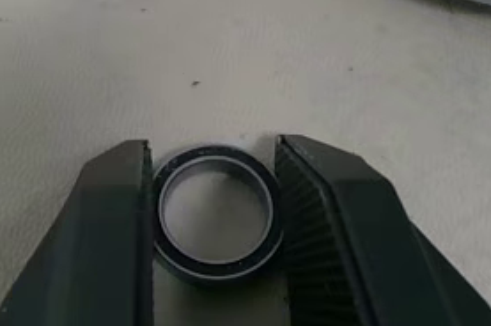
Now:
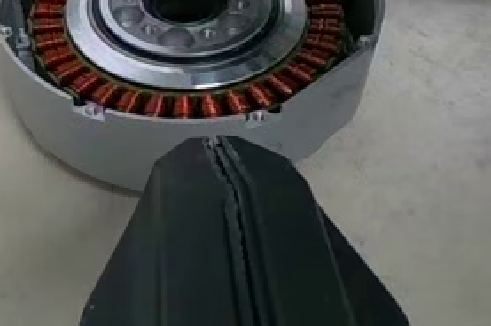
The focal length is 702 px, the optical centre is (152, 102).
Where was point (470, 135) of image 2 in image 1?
out of view
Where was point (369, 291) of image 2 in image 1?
on the gripper
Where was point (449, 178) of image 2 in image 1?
out of view
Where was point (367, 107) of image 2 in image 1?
out of view
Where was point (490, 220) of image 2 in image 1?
out of view
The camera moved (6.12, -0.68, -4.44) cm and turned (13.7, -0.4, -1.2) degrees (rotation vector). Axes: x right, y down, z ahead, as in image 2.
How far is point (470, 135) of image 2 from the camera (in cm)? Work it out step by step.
Match in image 1: out of view, so can't triangulate
Estimated depth: about 17.1 cm
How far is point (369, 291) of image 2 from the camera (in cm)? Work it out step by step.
Match in image 1: it moves with the camera, so can't triangulate
Estimated depth: about 6.7 cm
